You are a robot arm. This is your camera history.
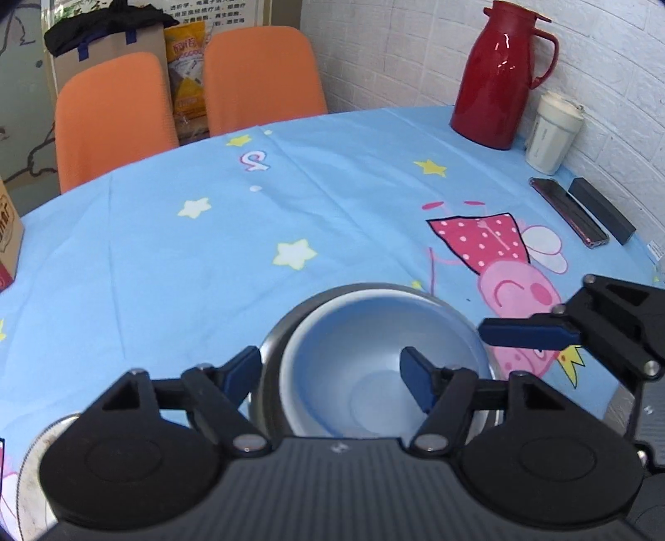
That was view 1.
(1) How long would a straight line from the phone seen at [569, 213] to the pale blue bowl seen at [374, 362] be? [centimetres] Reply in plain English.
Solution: Looks like 41.5 centimeters.
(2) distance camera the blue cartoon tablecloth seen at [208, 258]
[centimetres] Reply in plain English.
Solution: Approximately 26.0 centimeters.
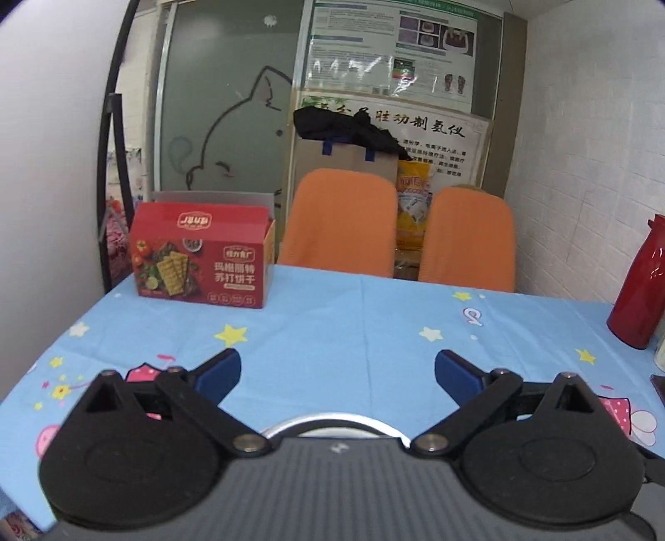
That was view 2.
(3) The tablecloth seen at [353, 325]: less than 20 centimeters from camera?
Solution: no
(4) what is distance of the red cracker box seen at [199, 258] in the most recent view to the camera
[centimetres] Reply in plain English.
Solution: Estimated at 42.5 centimeters.
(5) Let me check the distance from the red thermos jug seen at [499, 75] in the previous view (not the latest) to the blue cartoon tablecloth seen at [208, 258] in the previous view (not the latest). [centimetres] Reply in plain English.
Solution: Just about 53.7 centimeters.
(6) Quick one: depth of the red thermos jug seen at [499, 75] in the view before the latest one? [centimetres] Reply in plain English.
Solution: Depth: 40.5 centimeters.
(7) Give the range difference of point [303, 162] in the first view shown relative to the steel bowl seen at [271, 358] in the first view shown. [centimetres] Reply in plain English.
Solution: 23.3 centimeters farther.
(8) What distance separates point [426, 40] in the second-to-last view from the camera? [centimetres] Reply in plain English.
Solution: I'd say 60.1 centimeters.
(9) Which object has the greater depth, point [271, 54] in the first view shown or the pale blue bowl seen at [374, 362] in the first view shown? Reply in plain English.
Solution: That's point [271, 54] in the first view shown.
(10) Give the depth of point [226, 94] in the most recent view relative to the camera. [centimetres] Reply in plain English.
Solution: Roughly 128.3 centimeters.
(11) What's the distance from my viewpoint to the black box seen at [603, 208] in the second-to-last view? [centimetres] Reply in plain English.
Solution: About 37.7 centimeters.
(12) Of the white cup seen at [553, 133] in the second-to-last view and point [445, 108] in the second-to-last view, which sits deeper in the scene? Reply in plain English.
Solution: Point [445, 108] in the second-to-last view is deeper.
